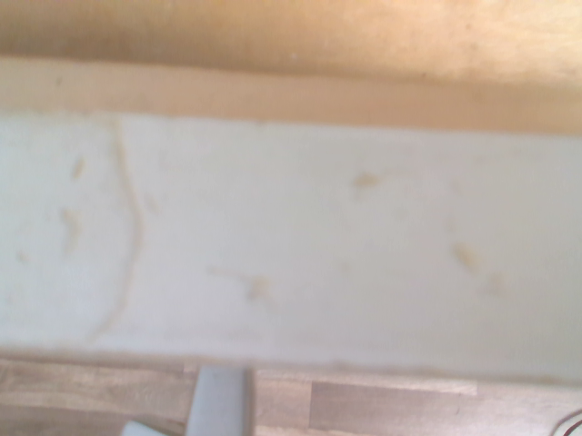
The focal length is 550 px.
### Please tell me the depth of the spot at (179, 388) as seen from the camera.
(A) 84.2 cm (B) 38.4 cm
A

### Compute the depth of the spot at (80, 418) in camera coordinates.
(A) 83.8 cm (B) 46.0 cm
A

### how far away is the spot at (320, 400) from the camera in this shot
(A) 151.8 cm (B) 25.3 cm (C) 83.5 cm (D) 45.9 cm
C

### what is distance of the spot at (406, 406) to the camera
(A) 51.9 cm (B) 20.2 cm (C) 32.4 cm (D) 83.1 cm
D

### how about the spot at (308, 417), is it farther than 150 cm from the camera
(A) Yes (B) No
B

### Estimate the camera's range to the spot at (139, 411).
(A) 118.4 cm (B) 83.8 cm
B

### Could you estimate how far the spot at (441, 399) is from the camera?
(A) 83.2 cm (B) 41.4 cm
A

### what is distance between the spot at (139, 411) and the spot at (441, 399)
(A) 67.5 cm (B) 45.4 cm
B

